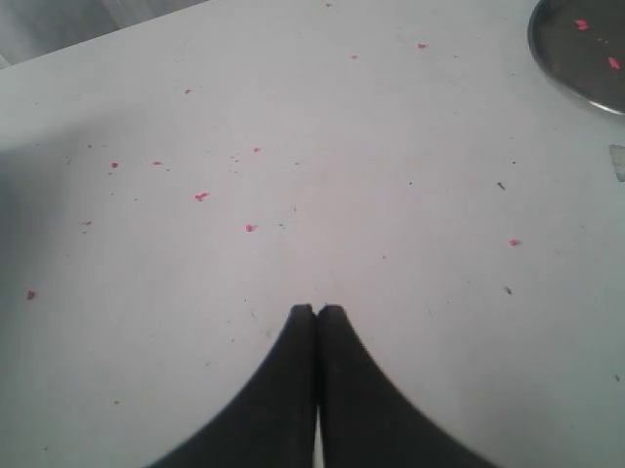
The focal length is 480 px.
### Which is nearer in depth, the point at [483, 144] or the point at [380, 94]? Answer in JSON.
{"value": "point at [483, 144]"}

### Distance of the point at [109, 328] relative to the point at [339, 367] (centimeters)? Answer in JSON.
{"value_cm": 26.7}

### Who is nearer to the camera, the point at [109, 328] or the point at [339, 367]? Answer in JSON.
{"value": "point at [339, 367]"}

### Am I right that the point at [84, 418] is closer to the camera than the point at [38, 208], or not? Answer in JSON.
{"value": true}

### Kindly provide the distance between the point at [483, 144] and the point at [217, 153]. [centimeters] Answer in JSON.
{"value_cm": 21.3}

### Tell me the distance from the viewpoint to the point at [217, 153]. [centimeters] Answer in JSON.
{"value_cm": 40.9}

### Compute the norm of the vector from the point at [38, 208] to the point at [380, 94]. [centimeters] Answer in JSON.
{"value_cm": 31.4}

